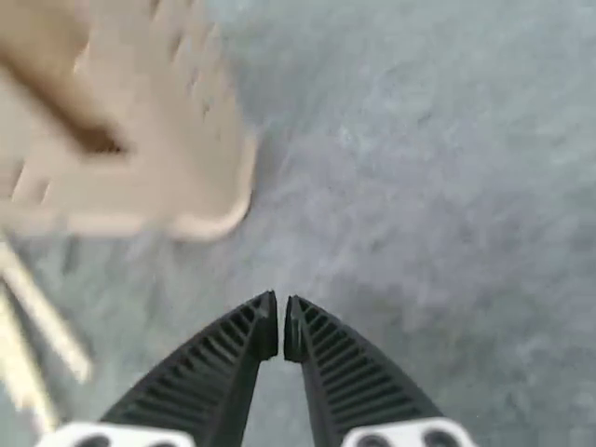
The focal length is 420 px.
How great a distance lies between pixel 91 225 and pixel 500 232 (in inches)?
7.57

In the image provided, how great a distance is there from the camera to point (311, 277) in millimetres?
185

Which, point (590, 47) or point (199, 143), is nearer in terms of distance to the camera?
point (199, 143)

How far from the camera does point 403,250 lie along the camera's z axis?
18.5 centimetres

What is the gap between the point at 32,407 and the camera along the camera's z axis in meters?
0.18

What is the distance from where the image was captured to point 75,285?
0.20m

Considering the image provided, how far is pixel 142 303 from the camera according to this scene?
0.625ft

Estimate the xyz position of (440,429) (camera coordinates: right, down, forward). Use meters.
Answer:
(0.025, 0.036, 0.074)

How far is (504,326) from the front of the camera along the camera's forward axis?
0.551ft

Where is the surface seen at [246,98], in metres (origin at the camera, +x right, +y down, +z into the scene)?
(-0.026, -0.068, 0.235)

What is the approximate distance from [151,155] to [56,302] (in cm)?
9.7

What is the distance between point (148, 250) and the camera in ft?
0.66

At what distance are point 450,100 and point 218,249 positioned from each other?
0.448 ft

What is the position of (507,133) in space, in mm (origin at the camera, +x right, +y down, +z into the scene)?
(101, -41, 201)

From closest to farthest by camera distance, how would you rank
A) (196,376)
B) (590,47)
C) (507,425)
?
(196,376) → (507,425) → (590,47)

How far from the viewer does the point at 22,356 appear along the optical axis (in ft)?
0.61

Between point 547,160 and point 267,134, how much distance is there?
133mm

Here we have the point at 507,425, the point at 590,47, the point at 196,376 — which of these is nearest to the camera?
the point at 196,376

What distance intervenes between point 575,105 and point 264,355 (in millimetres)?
190

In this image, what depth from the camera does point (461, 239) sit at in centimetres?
18.4

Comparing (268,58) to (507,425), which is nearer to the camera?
(507,425)

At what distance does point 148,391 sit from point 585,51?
25.1 cm

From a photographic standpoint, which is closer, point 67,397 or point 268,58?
point 67,397
